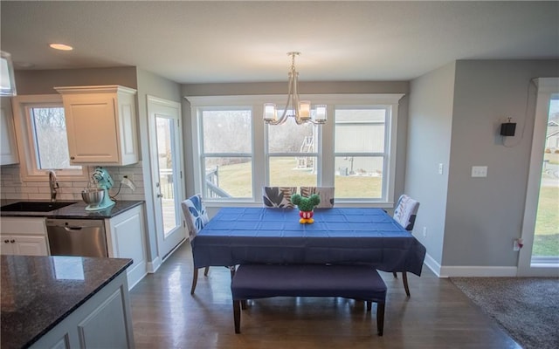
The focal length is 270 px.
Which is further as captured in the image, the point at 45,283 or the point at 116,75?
the point at 116,75

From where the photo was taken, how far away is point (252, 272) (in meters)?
2.24

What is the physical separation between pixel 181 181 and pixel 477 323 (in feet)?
12.5

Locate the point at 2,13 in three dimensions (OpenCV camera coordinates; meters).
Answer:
(-1.66, -0.96, 1.60)

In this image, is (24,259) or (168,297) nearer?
(24,259)

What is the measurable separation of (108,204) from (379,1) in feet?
9.79

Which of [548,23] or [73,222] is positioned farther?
[73,222]

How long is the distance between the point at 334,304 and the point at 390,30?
2366 millimetres

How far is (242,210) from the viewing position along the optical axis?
308cm

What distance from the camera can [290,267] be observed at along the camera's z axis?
2.33 meters

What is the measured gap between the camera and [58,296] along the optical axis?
47.3 inches

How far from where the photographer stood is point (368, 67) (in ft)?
9.93

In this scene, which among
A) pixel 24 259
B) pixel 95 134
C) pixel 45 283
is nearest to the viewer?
pixel 45 283

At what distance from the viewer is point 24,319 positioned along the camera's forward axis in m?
1.04

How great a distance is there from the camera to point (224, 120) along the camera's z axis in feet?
13.4

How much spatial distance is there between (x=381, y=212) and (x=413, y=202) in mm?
410

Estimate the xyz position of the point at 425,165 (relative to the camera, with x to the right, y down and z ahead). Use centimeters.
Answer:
(184, -12, 337)

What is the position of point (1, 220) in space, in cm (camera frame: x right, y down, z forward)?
(-266, 44, 256)

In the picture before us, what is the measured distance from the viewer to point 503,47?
232 centimetres

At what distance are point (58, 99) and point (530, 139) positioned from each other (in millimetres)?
5051

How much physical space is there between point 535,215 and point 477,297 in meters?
1.16

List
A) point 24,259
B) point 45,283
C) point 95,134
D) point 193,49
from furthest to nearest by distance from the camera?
point 95,134, point 193,49, point 24,259, point 45,283

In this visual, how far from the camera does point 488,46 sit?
7.53 feet
